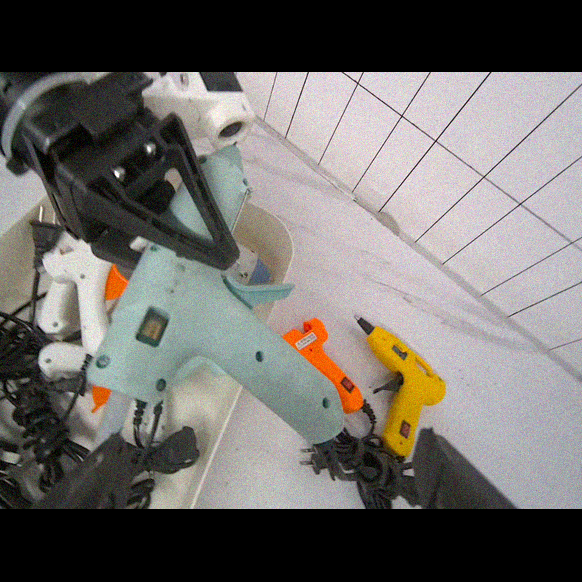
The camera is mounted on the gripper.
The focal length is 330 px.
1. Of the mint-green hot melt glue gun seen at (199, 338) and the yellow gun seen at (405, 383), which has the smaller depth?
mint-green hot melt glue gun
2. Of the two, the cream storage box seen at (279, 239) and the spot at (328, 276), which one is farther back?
spot at (328, 276)
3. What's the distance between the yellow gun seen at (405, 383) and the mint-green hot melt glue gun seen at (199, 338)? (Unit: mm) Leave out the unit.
306
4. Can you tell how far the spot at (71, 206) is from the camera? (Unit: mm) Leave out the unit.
171
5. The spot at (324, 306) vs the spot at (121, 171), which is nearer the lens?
spot at (121, 171)
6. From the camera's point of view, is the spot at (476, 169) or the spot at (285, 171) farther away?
spot at (285, 171)
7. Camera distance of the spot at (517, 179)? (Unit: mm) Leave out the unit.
436
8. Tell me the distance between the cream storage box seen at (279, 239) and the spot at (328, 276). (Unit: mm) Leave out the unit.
106
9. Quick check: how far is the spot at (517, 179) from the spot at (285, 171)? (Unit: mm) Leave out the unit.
326
